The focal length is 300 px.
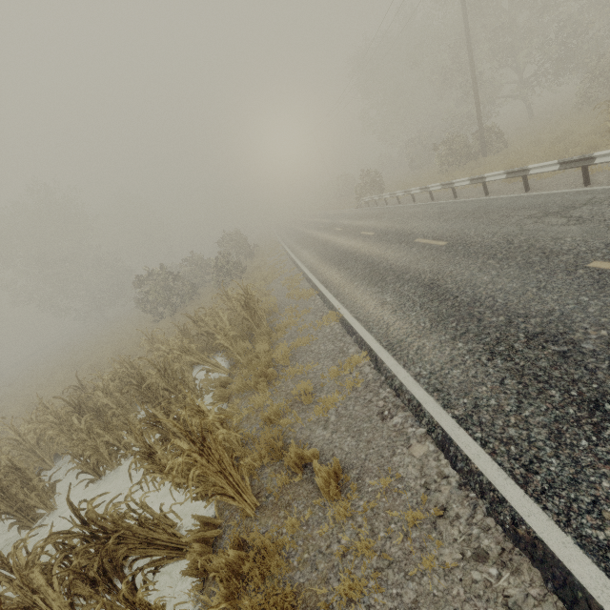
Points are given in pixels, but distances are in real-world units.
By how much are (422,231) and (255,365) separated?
26.2 feet

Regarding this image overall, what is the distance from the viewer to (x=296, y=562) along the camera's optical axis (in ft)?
10.8

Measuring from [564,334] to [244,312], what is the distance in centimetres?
776

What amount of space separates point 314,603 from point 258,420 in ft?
10.6

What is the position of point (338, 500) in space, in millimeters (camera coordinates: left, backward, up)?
(-383, -3449, -2215)

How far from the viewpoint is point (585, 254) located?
17.5ft

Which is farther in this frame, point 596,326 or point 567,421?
point 596,326

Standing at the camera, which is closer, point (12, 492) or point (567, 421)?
point (567, 421)

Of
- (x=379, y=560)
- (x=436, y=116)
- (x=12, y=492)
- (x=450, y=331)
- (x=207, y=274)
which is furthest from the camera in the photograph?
(x=436, y=116)

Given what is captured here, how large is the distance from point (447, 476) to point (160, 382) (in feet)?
22.0

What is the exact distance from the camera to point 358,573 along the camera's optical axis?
2.95 meters

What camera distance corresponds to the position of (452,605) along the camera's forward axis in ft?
8.07

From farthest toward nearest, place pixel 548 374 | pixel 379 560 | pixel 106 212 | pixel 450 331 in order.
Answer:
1. pixel 106 212
2. pixel 450 331
3. pixel 548 374
4. pixel 379 560

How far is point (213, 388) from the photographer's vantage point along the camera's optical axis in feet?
27.1

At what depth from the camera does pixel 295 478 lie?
165 inches

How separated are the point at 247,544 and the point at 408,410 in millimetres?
2699

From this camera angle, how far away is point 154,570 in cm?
416

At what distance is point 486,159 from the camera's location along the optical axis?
18.3 meters

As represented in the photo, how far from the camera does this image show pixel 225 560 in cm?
334

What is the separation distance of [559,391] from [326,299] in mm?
6939

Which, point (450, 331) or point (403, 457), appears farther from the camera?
point (450, 331)

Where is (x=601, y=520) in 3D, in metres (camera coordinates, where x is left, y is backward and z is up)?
(-2.30, -2.36, -1.67)
